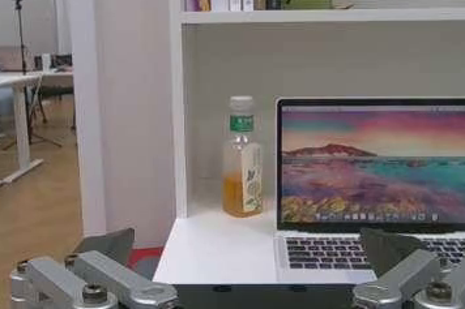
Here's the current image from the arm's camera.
the small bottle located at (x=242, y=153) grasp width (mm) = 64
the small bottle located at (x=242, y=153) z-depth (mm) = 853
the laptop located at (x=391, y=166) depth (from camera) (mm) = 764
